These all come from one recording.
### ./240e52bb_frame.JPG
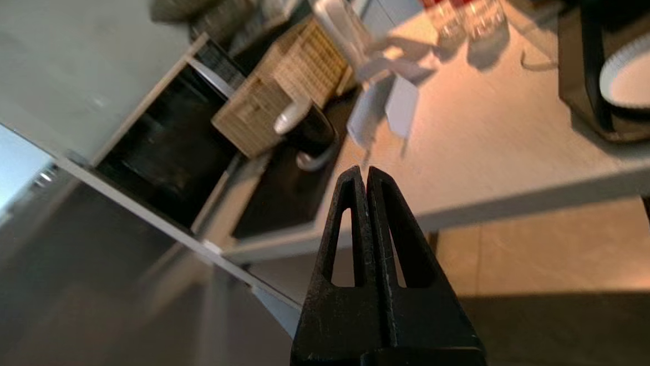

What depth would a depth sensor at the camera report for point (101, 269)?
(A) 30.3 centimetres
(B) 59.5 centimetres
B
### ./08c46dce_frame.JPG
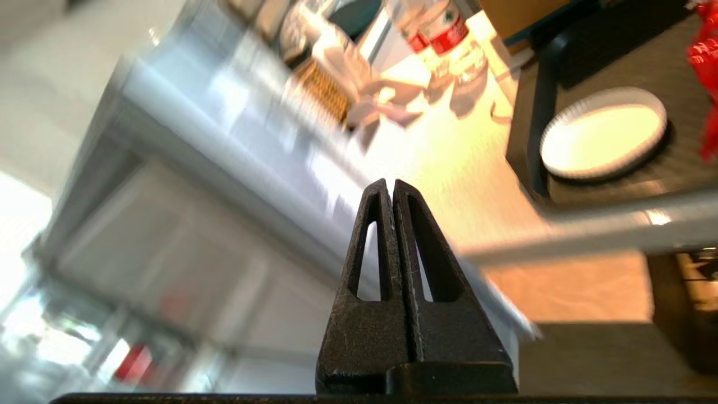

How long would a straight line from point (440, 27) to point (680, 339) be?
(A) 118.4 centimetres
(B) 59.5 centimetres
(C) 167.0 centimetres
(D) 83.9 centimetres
D
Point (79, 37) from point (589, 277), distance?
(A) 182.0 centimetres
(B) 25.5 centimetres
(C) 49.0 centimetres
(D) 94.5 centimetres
A
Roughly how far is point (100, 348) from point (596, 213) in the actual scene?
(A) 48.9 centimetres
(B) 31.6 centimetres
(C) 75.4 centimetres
C
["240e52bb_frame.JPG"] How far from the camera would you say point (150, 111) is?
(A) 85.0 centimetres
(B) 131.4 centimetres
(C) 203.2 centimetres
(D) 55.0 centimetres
A
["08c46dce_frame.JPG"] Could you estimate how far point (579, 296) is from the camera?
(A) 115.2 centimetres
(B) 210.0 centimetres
A
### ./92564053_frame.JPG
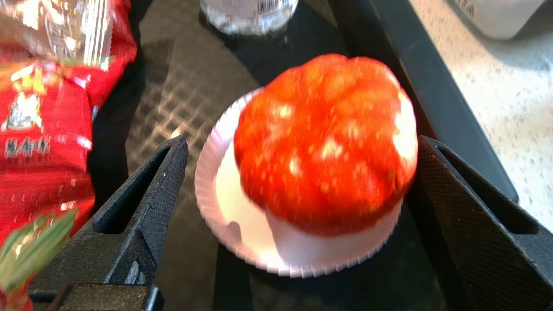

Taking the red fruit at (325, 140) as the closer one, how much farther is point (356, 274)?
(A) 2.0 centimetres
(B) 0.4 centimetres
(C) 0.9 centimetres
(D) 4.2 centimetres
D
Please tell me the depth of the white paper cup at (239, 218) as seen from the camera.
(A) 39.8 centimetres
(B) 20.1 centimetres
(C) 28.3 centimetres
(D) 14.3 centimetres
D
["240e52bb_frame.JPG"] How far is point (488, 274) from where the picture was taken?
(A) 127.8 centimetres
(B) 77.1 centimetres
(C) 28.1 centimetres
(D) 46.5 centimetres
A
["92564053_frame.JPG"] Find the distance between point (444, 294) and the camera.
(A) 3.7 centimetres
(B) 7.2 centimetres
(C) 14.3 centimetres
C
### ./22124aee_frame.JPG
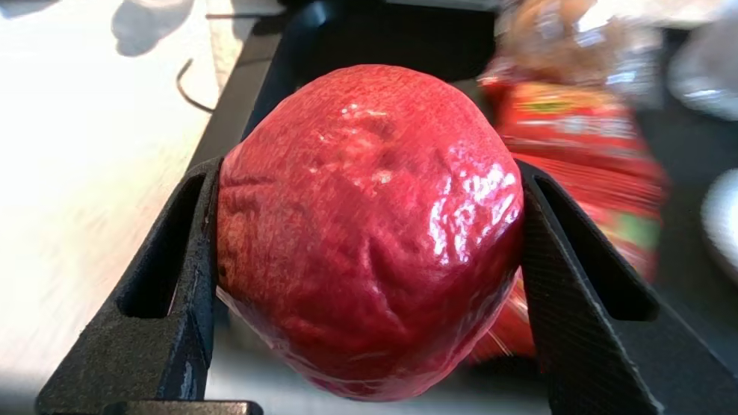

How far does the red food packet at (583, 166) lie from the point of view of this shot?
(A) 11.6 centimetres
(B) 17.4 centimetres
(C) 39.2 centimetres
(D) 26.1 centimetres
D
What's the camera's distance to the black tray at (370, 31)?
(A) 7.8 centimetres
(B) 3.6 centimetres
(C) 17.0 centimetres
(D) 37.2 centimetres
D
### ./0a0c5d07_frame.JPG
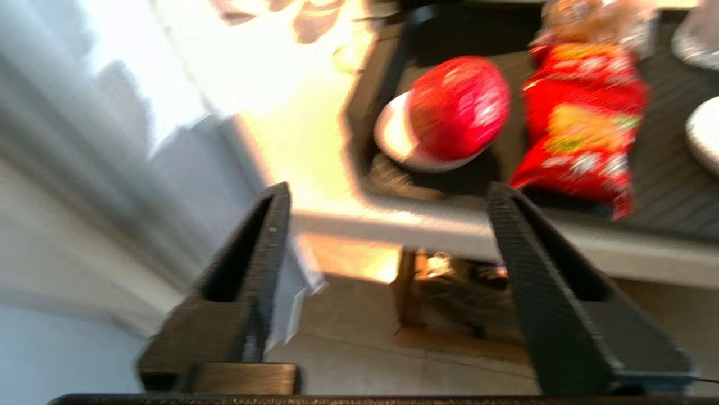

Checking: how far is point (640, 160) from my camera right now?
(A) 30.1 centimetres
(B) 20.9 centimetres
A
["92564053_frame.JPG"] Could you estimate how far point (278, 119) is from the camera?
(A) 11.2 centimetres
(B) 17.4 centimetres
A
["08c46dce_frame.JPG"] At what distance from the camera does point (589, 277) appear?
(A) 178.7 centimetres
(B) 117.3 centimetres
B
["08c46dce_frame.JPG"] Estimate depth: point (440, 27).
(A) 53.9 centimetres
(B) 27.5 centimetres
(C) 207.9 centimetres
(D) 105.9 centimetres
A
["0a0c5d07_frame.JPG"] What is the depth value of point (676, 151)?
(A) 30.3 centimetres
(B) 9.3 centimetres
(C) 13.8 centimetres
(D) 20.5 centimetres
A
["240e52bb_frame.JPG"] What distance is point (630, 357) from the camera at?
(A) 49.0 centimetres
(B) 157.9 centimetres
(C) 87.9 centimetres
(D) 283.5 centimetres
C
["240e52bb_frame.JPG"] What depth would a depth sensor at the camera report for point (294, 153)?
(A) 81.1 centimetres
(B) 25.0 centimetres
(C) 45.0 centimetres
A
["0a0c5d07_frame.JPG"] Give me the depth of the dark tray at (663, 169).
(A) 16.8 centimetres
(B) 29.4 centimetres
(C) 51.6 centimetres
B
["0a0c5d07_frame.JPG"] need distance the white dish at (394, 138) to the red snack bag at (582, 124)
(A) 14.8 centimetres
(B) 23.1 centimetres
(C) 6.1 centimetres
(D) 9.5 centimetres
A
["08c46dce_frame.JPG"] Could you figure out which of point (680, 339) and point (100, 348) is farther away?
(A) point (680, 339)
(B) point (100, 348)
A
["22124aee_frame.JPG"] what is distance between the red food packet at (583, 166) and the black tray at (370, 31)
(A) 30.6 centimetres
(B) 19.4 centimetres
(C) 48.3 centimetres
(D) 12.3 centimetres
B
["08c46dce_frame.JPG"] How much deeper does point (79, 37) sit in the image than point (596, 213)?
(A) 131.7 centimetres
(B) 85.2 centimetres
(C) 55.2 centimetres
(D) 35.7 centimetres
B
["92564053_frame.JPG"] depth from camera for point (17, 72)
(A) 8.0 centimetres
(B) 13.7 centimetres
B
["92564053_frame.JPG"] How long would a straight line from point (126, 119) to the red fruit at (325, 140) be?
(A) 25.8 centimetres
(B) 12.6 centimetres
B
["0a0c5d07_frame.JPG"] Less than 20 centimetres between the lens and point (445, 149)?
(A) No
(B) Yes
A
